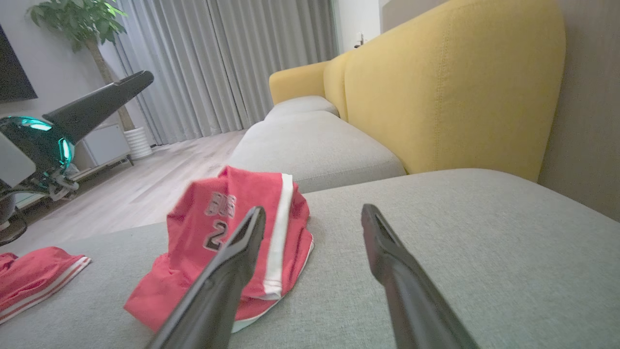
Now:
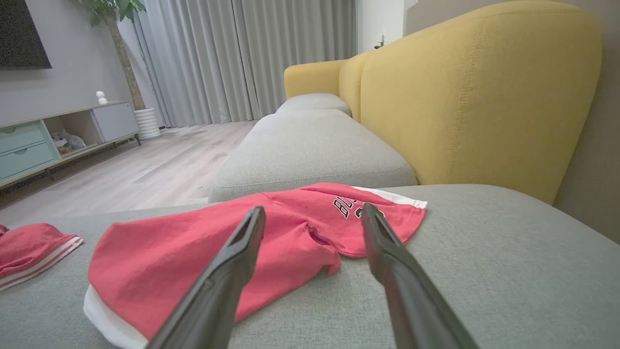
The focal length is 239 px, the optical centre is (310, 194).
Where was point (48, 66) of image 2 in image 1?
[34, 96]
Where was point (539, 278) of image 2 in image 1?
[517, 247]
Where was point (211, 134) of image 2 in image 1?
[203, 147]
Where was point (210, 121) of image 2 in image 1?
[200, 134]
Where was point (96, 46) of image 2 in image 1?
[79, 71]
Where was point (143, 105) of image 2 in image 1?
[132, 126]
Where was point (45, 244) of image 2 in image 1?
[56, 266]
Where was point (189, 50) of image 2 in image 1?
[173, 66]
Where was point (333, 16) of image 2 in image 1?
[311, 19]
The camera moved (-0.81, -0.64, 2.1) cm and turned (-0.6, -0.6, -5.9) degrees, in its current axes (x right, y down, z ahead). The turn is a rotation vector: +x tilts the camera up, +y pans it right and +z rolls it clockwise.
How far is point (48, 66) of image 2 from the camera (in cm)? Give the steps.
Same point in image 1: (34, 96)
Lens distortion: too large to triangulate
Estimated depth ≈ 193.9 cm
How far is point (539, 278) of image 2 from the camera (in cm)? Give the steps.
Same point in image 1: (517, 247)
Lens distortion: too large to triangulate
Estimated depth ≈ 22.2 cm
